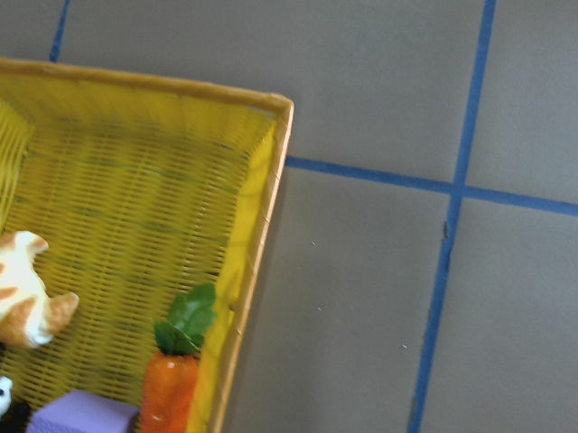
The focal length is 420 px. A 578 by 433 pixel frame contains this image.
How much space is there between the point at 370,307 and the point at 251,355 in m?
0.112

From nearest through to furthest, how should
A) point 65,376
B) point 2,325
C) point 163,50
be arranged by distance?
point 2,325 → point 65,376 → point 163,50

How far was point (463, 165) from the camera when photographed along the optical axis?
36.2 cm

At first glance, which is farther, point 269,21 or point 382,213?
point 269,21

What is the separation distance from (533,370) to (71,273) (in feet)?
1.331

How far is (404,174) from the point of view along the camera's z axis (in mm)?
366

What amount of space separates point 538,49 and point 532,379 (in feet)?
0.929

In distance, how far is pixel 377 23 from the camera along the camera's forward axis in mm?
380

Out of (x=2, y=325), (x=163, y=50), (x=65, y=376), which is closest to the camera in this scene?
(x=2, y=325)

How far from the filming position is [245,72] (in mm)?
387

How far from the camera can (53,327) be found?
35.5cm

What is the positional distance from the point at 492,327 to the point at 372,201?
14.5cm

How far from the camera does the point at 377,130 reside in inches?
14.61

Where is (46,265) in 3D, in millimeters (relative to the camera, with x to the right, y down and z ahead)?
(-222, 46, 380)

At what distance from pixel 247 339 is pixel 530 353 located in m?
0.237

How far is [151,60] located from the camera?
39.6 centimetres

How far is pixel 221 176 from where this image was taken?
0.372 metres

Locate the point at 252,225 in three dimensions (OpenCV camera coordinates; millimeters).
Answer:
(-29, 8, 324)

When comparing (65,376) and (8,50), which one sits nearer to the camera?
(65,376)

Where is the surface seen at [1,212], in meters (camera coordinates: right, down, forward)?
(-0.267, -0.002, 0.384)

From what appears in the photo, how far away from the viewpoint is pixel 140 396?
362 mm

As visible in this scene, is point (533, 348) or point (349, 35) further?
point (349, 35)
